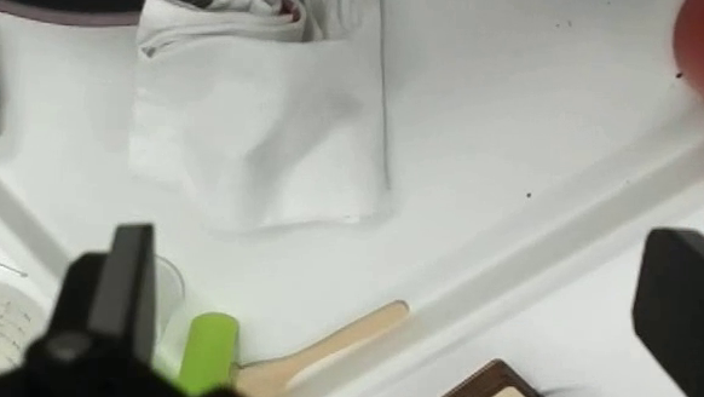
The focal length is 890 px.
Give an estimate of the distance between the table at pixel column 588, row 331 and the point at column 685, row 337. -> 412 mm.
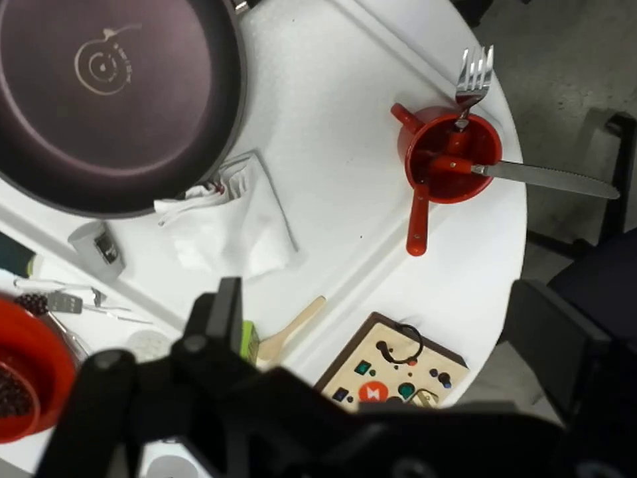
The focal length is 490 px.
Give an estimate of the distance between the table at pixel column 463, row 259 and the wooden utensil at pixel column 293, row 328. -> 231 mm.
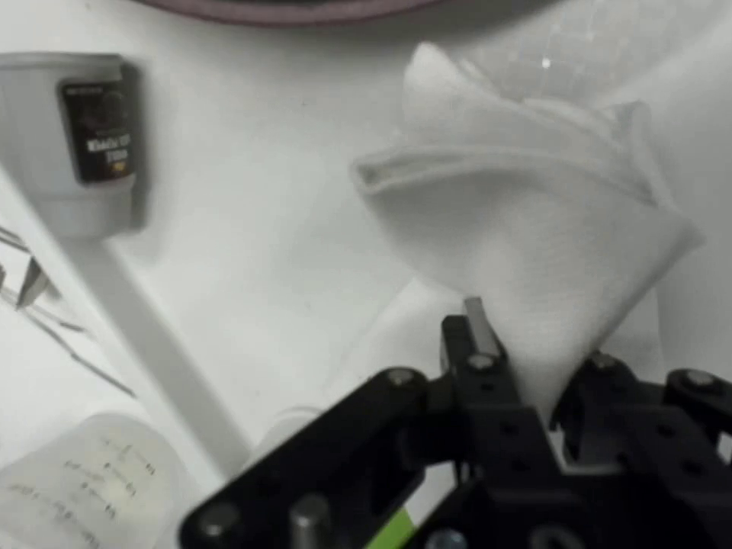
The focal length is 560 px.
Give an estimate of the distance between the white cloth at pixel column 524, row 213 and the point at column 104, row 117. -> 169 mm.
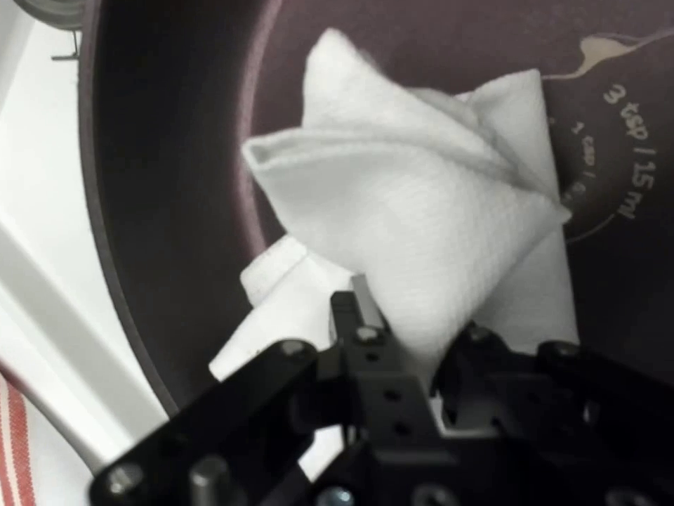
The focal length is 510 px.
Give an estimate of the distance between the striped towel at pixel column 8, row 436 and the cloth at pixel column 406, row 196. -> 322 mm.
